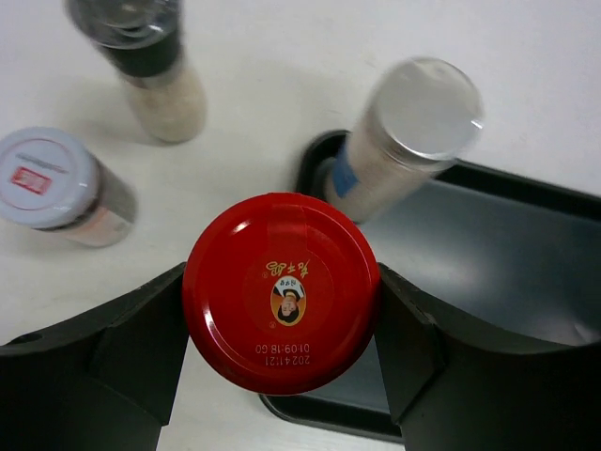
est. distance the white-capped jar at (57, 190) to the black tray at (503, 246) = 359 millimetres
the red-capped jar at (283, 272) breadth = 64 millimetres
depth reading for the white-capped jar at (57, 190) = 213 millimetres
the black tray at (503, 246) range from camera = 338 millimetres
